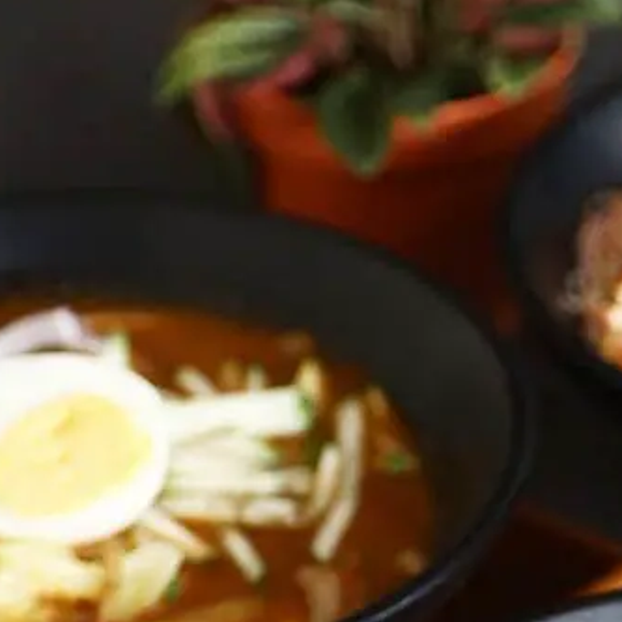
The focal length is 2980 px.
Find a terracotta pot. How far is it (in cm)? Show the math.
Pixel: (411, 178)
Opposite edges: (258, 174), (512, 167)
Apparent span = sqrt((512 - 258)**2 + (174 - 167)**2) = 254 px
True span ~ 7.0 cm
Depth = focal length * true span / apparent span = 2980 * 7.0 / 254 = 82.1 cm
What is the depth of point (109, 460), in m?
0.672
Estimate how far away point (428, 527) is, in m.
0.678
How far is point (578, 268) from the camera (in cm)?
76.6
